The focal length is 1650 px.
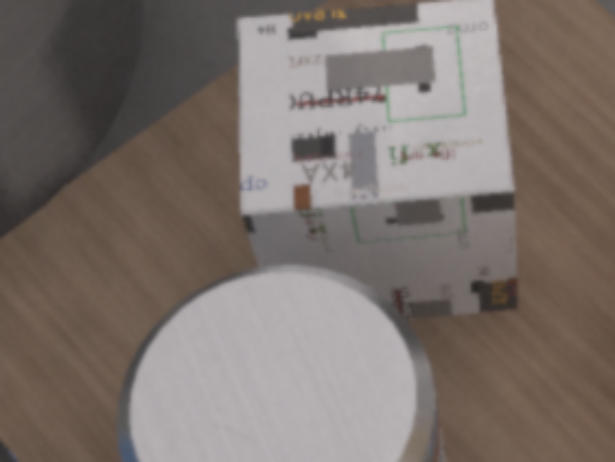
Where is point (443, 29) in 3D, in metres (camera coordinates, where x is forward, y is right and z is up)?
(0.471, 0.039, 0.057)

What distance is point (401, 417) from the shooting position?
37.8 centimetres

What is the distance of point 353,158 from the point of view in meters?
0.454

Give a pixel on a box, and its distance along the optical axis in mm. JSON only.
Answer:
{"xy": [381, 152], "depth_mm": 454}

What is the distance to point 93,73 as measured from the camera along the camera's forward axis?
1.751 feet

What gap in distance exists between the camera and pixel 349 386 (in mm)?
383

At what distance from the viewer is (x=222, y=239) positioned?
0.533m

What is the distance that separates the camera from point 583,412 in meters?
0.489

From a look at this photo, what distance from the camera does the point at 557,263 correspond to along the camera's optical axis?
1.687ft

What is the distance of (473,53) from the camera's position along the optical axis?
1.529 ft
